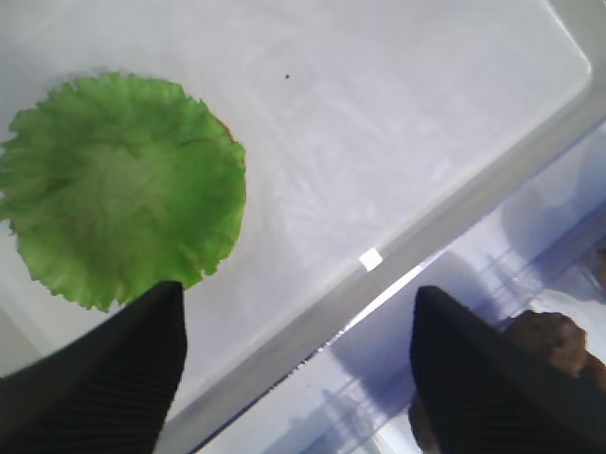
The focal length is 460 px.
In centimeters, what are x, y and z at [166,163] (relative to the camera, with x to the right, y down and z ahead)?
(-6.9, -2.5, 23.0)

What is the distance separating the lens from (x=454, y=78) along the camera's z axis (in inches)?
10.34

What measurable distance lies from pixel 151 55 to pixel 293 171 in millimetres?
96

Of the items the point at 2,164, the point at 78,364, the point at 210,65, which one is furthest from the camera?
the point at 210,65

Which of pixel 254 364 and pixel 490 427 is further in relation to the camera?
pixel 254 364

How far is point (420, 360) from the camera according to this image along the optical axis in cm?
11.4

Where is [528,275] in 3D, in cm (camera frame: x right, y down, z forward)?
(13.1, 3.7, 27.4)

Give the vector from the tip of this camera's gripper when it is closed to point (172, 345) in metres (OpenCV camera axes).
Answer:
(-0.031, 0.006, -0.012)

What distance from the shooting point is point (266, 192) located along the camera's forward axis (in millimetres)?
252

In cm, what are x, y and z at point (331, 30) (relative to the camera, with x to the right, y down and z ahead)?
(1.4, -10.0, 25.4)

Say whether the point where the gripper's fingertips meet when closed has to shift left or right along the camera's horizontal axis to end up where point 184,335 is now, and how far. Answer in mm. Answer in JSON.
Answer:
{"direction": "left", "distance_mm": 31}

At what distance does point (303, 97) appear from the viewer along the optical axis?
253 mm

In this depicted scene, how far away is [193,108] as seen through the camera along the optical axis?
0.23m

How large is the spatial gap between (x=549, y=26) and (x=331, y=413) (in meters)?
0.25

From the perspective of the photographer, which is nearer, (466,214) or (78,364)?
(78,364)

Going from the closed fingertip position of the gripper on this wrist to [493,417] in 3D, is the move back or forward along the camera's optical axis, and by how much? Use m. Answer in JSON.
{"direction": "back", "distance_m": 0.046}

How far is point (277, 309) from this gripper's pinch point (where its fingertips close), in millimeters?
136

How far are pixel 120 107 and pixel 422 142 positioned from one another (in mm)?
160

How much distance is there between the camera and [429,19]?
260 mm

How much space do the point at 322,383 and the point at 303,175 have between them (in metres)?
0.12

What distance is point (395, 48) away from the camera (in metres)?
0.26

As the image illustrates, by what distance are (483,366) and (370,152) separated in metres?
0.19

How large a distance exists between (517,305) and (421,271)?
6.2cm

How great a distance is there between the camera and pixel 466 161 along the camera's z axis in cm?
26.5

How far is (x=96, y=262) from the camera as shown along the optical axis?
0.727ft

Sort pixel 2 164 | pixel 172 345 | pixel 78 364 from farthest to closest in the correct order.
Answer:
pixel 2 164
pixel 172 345
pixel 78 364
